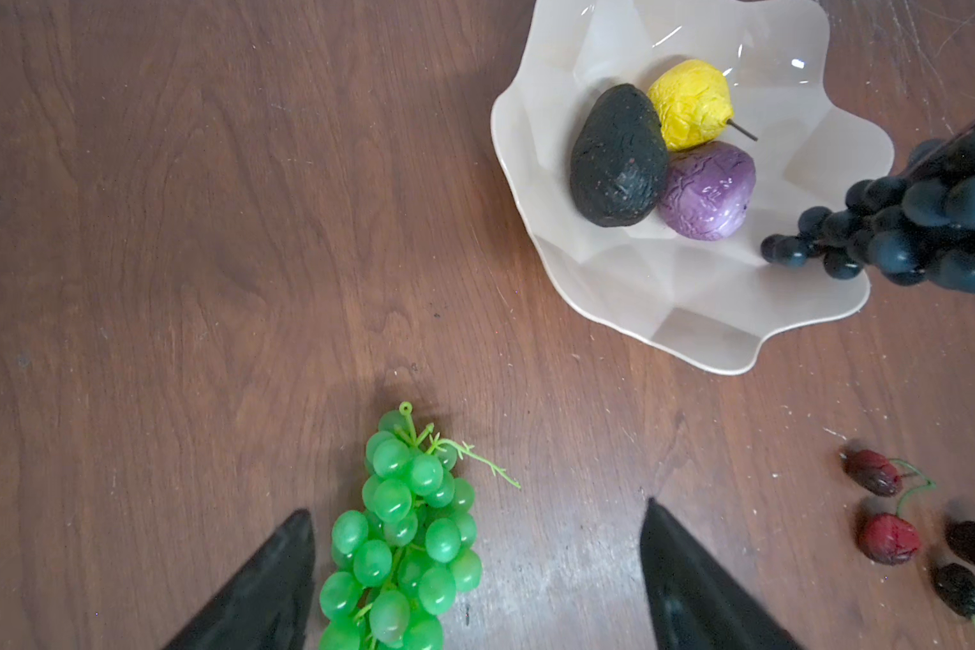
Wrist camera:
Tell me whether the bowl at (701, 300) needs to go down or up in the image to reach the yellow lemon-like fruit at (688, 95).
up

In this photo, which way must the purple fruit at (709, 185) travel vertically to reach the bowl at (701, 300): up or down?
down

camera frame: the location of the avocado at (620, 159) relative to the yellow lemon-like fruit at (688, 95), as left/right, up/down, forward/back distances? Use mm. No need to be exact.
52mm left, 45mm down, 24mm back

